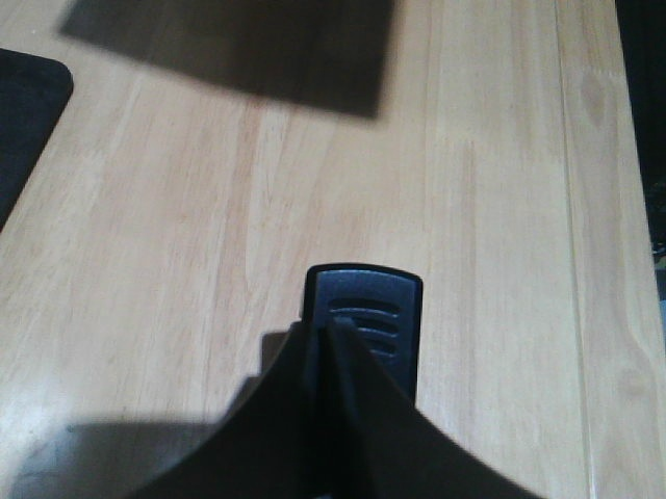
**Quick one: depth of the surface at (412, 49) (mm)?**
289 mm.

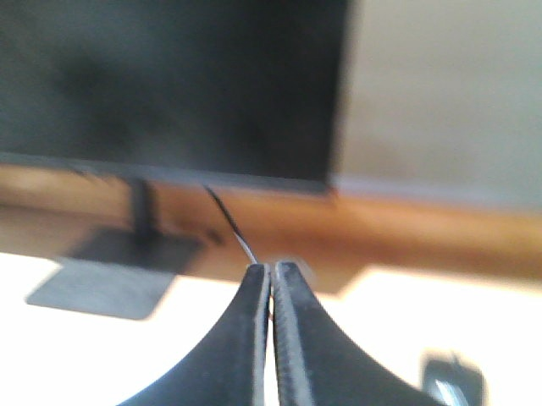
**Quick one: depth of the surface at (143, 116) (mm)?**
436 mm.

